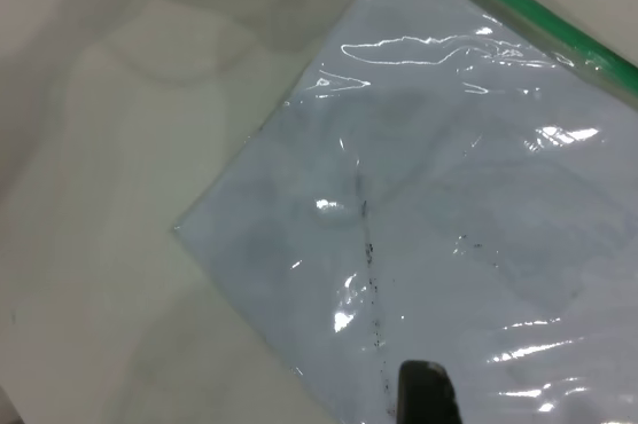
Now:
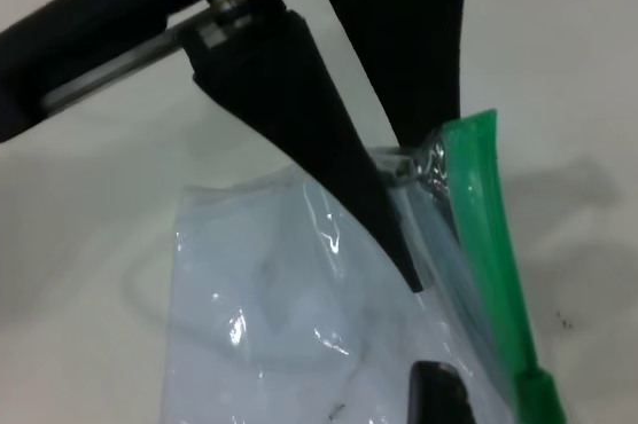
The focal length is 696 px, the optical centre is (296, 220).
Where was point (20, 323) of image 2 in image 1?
[57, 252]
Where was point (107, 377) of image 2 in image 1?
[134, 266]
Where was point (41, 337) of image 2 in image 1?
[76, 256]
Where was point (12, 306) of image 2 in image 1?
[46, 243]
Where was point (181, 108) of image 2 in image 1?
[126, 57]
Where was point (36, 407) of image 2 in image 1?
[89, 303]
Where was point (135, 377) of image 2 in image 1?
[154, 259]
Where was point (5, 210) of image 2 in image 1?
[15, 177]
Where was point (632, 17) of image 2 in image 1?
out of view
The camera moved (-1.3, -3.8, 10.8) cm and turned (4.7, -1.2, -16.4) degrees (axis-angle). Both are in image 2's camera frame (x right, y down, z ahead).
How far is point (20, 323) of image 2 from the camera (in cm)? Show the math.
In image 1: (57, 252)
Lens distortion: small
Without the rotation = (57, 252) rotated by (-4.7, 1.2, 16.4) degrees = (65, 242)
Parallax in y = 242 - 323 = -81 px
Pixels from centre = 242 - 220 = 22 px
Depth = (focal length × move down - pixels from centre × move ahead) / parallax = (696 × (-3.8) - 22 × 10.8) / (-81) = (-2644.8 - 237.6) / (-81) = -2882.4 / (-81) = 35.6 cm
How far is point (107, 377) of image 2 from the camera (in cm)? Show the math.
In image 1: (134, 266)
Lens distortion: small
Without the rotation = (134, 266) rotated by (-4.7, 1.2, 16.4) degrees = (134, 277)
Parallax in y = 277 - 377 = -100 px
Pixels from centre = 277 - 220 = 57 px
Depth = (focal length × move down - pixels from centre × move ahead) / parallax = (696 × (-3.8) - 57 × 10.8) / (-100) = (-2644.8 - 615.6) / (-100) = -3260.4 / (-100) = 32.6 cm
